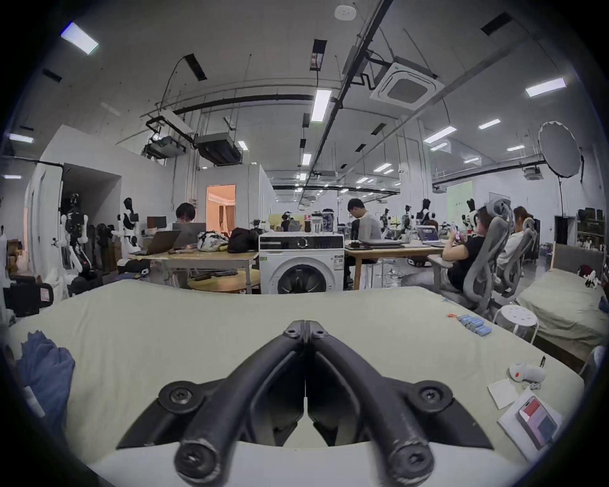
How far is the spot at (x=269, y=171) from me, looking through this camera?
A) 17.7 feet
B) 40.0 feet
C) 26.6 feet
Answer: C) 26.6 feet
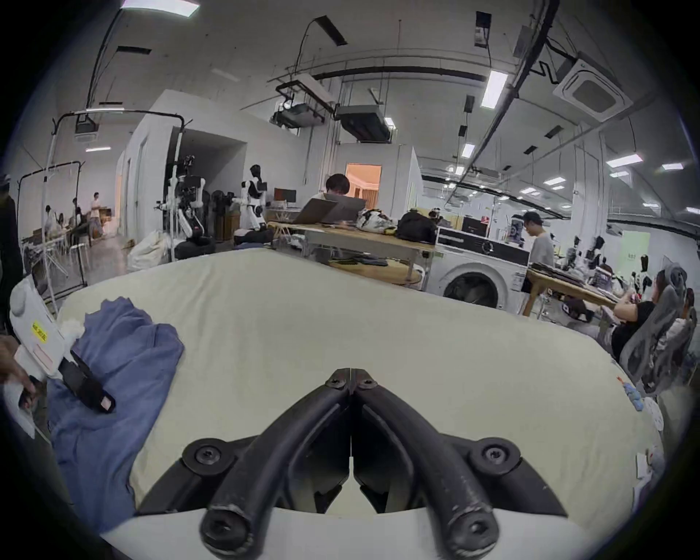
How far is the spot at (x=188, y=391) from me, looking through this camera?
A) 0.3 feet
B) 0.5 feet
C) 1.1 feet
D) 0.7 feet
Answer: D) 0.7 feet
